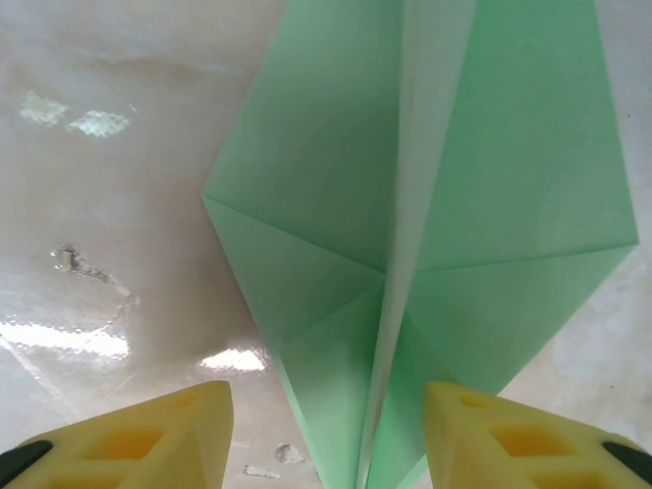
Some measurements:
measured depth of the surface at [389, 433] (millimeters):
111
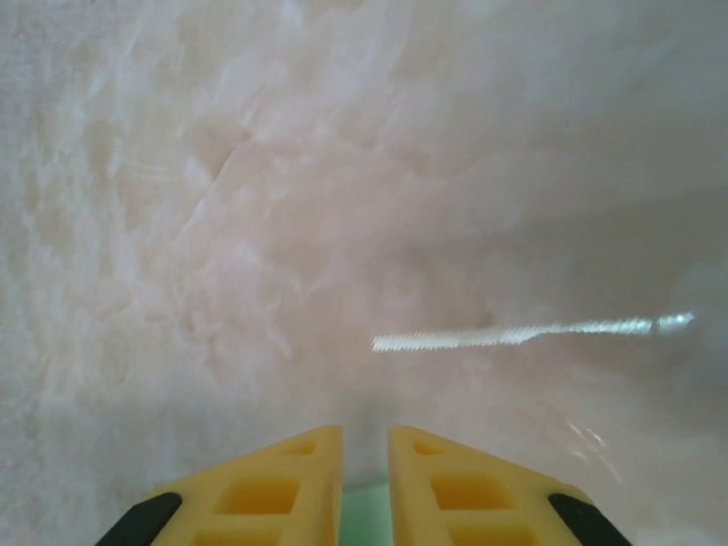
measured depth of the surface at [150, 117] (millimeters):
245
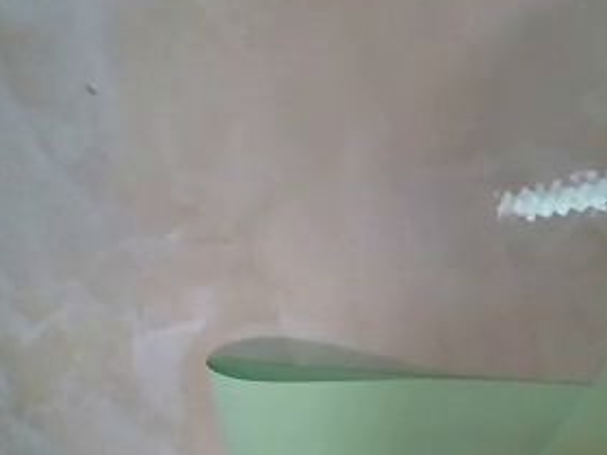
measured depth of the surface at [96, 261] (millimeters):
139
